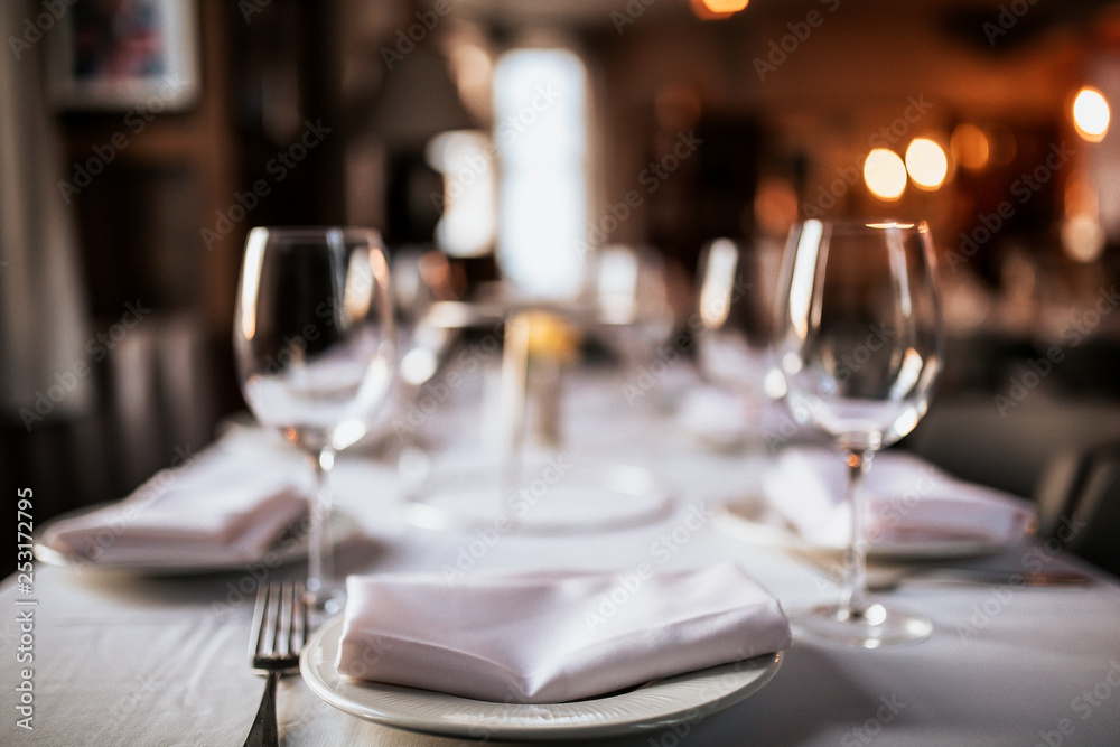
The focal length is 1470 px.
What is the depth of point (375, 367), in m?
0.866
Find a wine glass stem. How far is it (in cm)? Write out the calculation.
Pixel: (856, 537)
Edge pixels: (854, 615), (858, 449)
Span in pixels = sqrt((858 - 854)**2 + (615 - 449)**2) = 166 px
Physical span ~ 9.3 cm
Distance = focal length * physical span / span in pixels = 1470 * 9.3 / 166 = 82.4 cm
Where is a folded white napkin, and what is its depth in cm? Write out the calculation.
Pixel: (554, 631)
Edge pixels: (343, 637), (786, 621)
Span in pixels = sqrt((786 - 343)**2 + (637 - 621)**2) = 443 px
Physical span ~ 21.6 cm
Distance = focal length * physical span / span in pixels = 1470 * 21.6 / 443 = 71.7 cm
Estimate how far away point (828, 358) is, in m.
0.822
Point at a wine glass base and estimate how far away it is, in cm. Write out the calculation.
Pixel: (861, 626)
Edge pixels: (791, 622), (932, 629)
Span in pixels = sqrt((932 - 791)**2 + (629 - 622)**2) = 141 px
Physical span ~ 7.8 cm
Distance = focal length * physical span / span in pixels = 1470 * 7.8 / 141 = 81.3 cm
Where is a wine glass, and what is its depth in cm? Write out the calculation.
Pixel: (859, 375)
Edge pixels: (859, 224), (862, 644)
Span in pixels = sqrt((862 - 859)**2 + (644 - 224)**2) = 420 px
Physical span ~ 23.3 cm
Distance = focal length * physical span / span in pixels = 1470 * 23.3 / 420 = 81.5 cm
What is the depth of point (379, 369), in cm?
86.7
